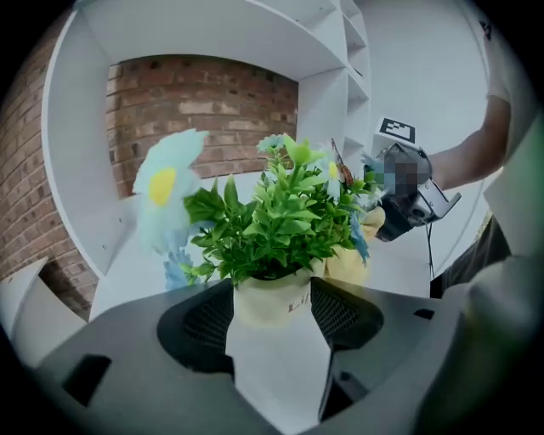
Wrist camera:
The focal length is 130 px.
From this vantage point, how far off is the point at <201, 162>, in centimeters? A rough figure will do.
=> 42cm
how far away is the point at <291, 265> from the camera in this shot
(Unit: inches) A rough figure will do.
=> 3in
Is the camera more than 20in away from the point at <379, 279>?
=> no
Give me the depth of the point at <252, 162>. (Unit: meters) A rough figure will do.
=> 0.55m
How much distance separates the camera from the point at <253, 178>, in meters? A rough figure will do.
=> 0.51m
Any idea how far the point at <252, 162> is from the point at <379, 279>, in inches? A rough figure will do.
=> 23in
